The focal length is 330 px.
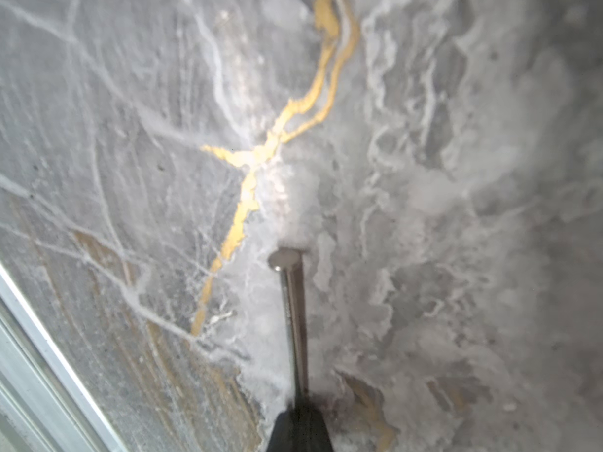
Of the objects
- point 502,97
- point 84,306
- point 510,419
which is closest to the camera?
point 502,97

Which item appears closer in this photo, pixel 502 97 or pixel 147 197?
pixel 502 97

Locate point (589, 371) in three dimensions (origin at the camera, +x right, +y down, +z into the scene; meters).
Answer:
(0.058, 0.027, 0.064)

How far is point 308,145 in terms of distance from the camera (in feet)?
0.200

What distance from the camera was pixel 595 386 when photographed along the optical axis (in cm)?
6.5

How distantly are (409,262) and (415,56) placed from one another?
1.33 inches

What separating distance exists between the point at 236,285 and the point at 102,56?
0.164 feet

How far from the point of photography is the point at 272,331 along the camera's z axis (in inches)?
3.19

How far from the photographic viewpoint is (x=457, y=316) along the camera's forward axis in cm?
6.6

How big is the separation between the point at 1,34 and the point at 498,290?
0.108 metres

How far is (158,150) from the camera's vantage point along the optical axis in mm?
69

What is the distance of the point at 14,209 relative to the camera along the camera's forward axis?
0.285 ft

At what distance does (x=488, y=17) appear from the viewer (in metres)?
0.047

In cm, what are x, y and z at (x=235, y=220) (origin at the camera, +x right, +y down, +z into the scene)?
(-1.4, -0.1, 7.1)

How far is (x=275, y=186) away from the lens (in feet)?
0.216

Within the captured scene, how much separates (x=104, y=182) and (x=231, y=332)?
0.146 ft

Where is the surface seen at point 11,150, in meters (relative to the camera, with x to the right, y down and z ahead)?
(-0.068, -0.016, 0.079)

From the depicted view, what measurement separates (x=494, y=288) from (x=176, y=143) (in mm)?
67

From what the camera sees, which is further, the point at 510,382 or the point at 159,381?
the point at 159,381

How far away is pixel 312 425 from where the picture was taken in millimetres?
83

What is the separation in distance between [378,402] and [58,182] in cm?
9.2

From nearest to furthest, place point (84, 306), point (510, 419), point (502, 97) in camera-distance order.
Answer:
point (502, 97) < point (510, 419) < point (84, 306)

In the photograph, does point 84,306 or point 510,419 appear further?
point 84,306
